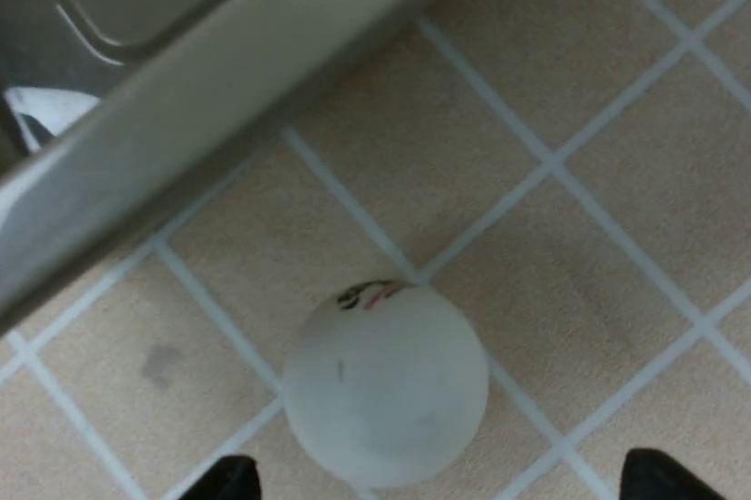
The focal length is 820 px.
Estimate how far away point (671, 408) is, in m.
0.18
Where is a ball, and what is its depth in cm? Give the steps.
Position in the image: (386, 367)
Endpoints: (385, 281), (385, 487)
Span in pixels = 487 − 281 = 206 px
Real span ≈ 3.9 cm
Distance = focal length × real span ÷ span in pixels = 820 × 3.9 ÷ 206 = 15.5 cm
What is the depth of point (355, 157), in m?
0.19
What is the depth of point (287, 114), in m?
0.10
